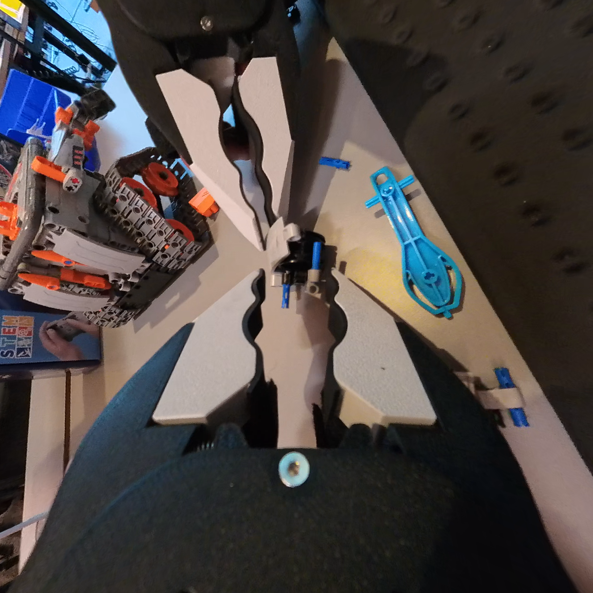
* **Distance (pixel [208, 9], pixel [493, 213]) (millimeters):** 164
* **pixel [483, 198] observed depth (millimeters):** 113
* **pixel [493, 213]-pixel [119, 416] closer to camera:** pixel [119, 416]
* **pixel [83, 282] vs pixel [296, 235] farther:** pixel [83, 282]
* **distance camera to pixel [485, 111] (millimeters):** 116
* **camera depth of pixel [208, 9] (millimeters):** 119
